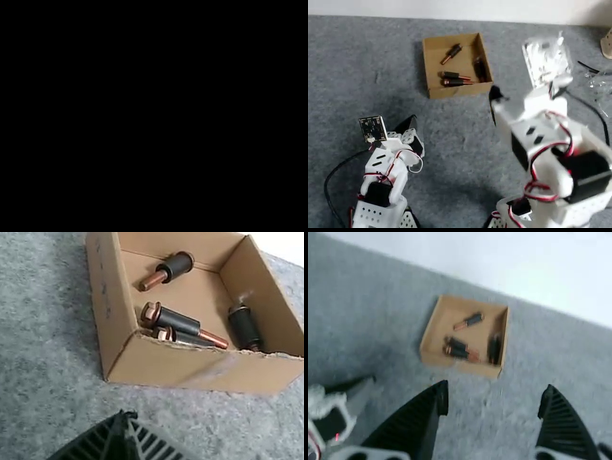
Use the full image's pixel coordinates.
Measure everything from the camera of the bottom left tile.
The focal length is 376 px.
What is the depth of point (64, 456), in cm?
10.5
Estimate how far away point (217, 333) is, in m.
0.325
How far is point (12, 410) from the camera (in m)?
0.208
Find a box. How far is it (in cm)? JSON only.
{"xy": [131, 364], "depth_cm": 23.1}
